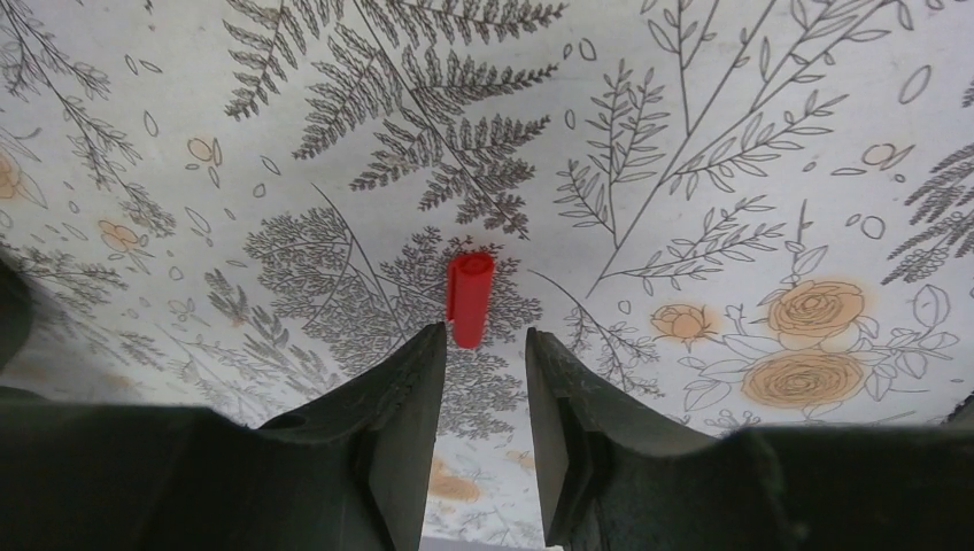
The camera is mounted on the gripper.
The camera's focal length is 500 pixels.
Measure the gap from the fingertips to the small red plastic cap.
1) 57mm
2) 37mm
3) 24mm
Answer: 3)
